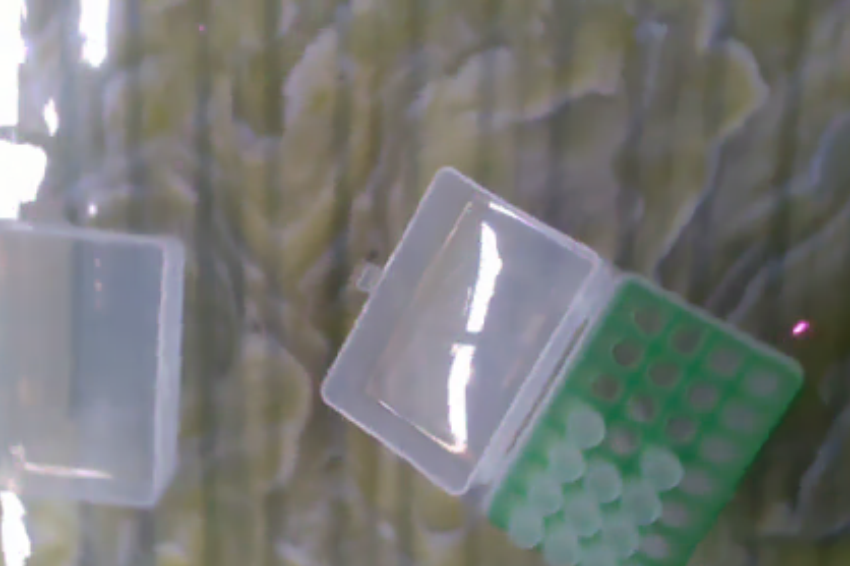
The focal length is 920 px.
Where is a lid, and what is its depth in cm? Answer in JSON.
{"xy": [487, 286], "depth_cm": 52.0}
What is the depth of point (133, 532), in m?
0.571
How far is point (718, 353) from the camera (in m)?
0.379
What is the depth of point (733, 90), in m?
0.487
